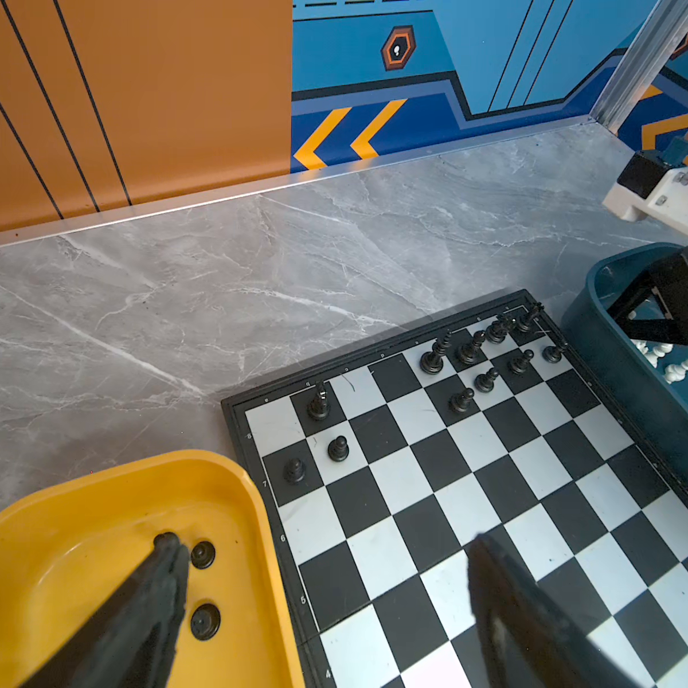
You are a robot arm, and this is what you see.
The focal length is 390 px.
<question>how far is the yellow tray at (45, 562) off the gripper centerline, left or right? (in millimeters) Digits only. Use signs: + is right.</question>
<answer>-177</answer>
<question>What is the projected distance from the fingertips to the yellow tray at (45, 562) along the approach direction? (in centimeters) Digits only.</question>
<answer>10.0</answer>
